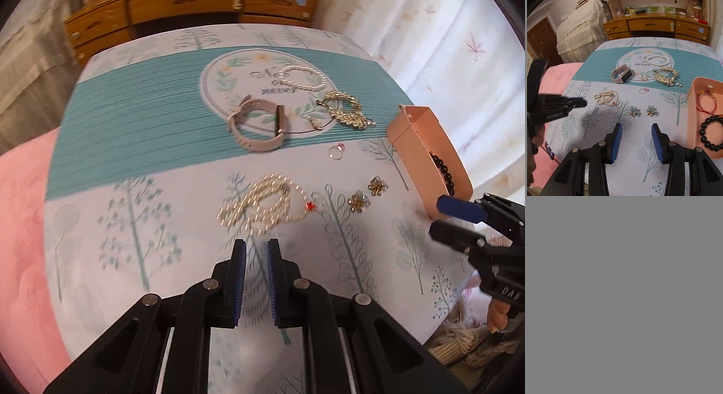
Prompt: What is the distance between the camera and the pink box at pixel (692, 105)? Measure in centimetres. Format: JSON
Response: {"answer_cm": 14}

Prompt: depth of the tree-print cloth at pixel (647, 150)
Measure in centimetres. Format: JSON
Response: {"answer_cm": 16}

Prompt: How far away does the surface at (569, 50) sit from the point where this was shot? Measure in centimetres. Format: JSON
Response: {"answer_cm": 141}

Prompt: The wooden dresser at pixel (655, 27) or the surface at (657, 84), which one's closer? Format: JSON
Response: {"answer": "surface at (657, 84)"}

